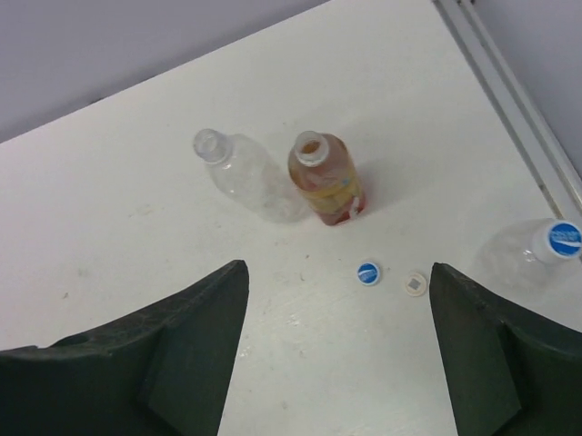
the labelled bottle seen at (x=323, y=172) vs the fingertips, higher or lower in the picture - Higher.
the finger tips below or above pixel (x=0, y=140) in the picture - Below.
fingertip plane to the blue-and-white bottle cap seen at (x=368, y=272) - 18.1 cm.
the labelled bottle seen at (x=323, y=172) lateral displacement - Left: 1.8 cm.
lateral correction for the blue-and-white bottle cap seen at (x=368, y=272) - Right.
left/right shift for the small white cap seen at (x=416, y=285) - Right: 9.2 cm.
